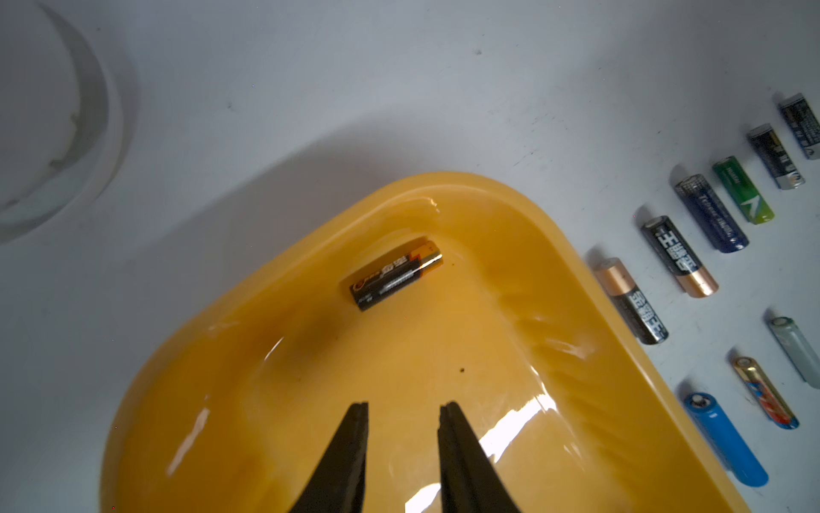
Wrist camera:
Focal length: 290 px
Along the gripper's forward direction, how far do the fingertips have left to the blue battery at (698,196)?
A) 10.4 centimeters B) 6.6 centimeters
A
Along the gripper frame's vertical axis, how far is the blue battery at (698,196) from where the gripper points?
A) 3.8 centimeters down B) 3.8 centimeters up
B
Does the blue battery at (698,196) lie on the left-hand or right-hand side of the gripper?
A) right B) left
A
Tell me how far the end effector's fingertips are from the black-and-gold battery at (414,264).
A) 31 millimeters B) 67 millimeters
B
